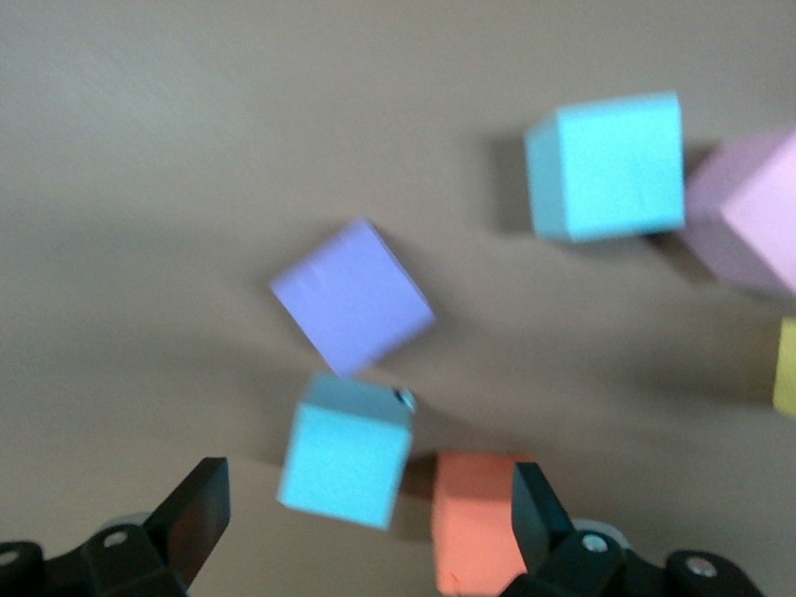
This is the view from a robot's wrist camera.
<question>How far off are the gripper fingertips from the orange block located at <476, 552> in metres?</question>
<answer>About 0.136 m.</answer>
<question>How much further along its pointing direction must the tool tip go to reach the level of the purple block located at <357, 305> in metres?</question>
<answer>About 0.085 m.</answer>
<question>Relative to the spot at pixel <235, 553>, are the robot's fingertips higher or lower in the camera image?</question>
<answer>Higher.</answer>
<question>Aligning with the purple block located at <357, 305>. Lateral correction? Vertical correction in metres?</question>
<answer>0.012 m to the left, 0.054 m up.</answer>
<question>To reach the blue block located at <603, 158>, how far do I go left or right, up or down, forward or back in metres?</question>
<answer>0.108 m to the right, 0.126 m up, 0.080 m forward.</answer>
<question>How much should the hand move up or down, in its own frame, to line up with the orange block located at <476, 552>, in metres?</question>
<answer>0.084 m down.</answer>
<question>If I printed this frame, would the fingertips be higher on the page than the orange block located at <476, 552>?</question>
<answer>Yes.</answer>
